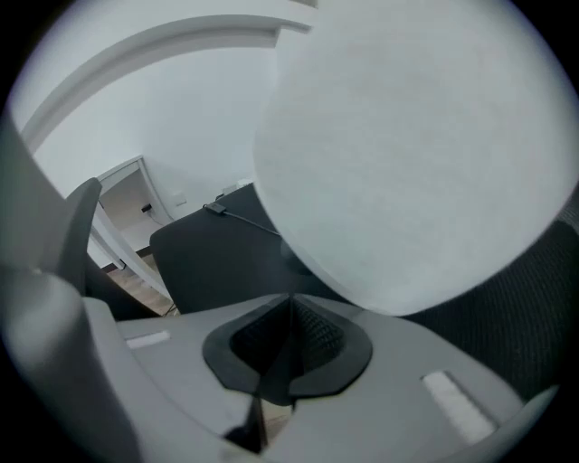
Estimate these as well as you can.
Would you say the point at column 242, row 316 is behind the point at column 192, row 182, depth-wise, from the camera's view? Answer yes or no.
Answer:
No
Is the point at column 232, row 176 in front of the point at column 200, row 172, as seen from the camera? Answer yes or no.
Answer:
No
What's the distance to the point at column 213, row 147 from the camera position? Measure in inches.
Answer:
30.2
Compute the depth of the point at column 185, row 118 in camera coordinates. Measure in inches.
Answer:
22.5
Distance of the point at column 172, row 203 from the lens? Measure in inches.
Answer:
32.2
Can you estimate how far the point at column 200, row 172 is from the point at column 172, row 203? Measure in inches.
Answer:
12.7
